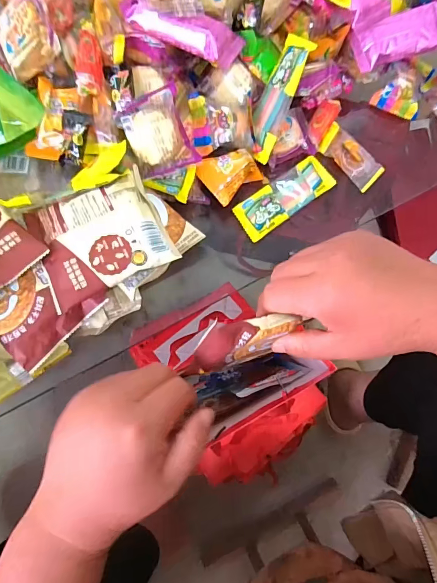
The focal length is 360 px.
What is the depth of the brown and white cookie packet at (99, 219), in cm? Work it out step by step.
Endpoints: (44, 241), (146, 194)
True span ≈ 9.0 cm
Apparent span = √((146 − 44)² + (241 − 194)²) = 112 px
Distance = focal length × true span / apparent span = 360 × 9.0 / 112 = 28.9 cm
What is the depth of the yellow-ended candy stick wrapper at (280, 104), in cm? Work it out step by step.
Endpoints: (304, 37), (254, 155)
True span ≈ 11.4 cm
Apparent span = √((304 − 254)² + (155 − 37)²) = 128 px
Distance = focal length × true span / apparent span = 360 × 11.4 / 128 = 32.1 cm
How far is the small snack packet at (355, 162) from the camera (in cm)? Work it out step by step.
Endpoints: (325, 134), (375, 182)
True span ≈ 6.9 cm
Apparent span = √((375 − 325)² + (182 − 134)²) = 69 px
Distance = focal length × true span / apparent span = 360 × 6.9 / 69 = 36.0 cm
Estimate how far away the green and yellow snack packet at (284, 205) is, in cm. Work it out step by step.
Endpoints: (241, 227), (324, 167)
True span ≈ 9.9 cm
Apparent span = √((324 − 241)² + (227 − 167)²) = 102 px
Distance = focal length × true span / apparent span = 360 × 9.9 / 102 = 34.9 cm
